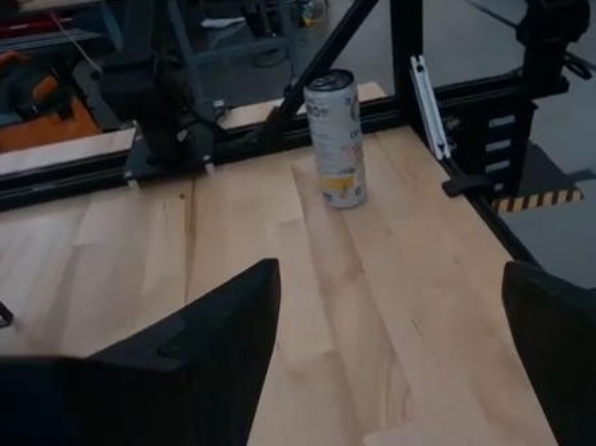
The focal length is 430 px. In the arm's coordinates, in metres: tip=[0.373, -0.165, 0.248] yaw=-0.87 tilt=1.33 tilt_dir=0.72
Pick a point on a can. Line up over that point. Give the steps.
Can: pixel (332, 104)
Spot straight below the gripper: below the picture
Offset right in the picture ≈ -0.049 m
Offset up in the picture ≈ 0.349 m
Picture right, in the arm's axes = (cos(yaw), sin(yaw)) = (cos(-0.87), sin(-0.87)) = (0.645, -0.764)
Picture up, in the arm's axes = (-sin(yaw), cos(yaw)) = (0.764, 0.645)
Move = offset right × picture right + offset up × picture up = -0.049 × (0.645, -0.764) + 0.349 × (0.764, 0.645) = (0.235, 0.263) m
Target = tip + move = (0.373, -0.165) + (0.235, 0.263) = (0.608, 0.098) m
Length of the move = √(0.235² + 0.263²) = 0.353 m
Lined up already (within 0.02 m)? 0.353 ≥ 0.02, so no
